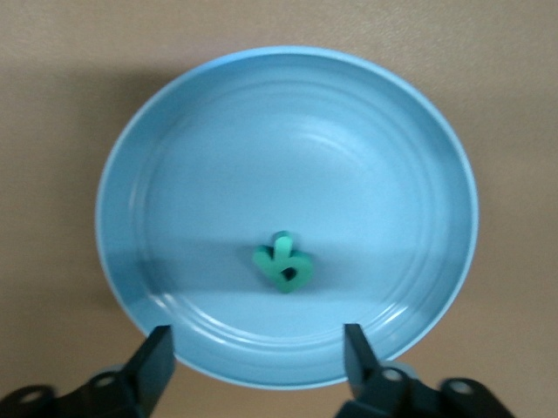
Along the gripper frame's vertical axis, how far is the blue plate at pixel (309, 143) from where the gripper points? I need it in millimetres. Up by 93 mm.
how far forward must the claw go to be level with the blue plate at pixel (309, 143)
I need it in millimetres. 24 mm.
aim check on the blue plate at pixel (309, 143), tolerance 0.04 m No.
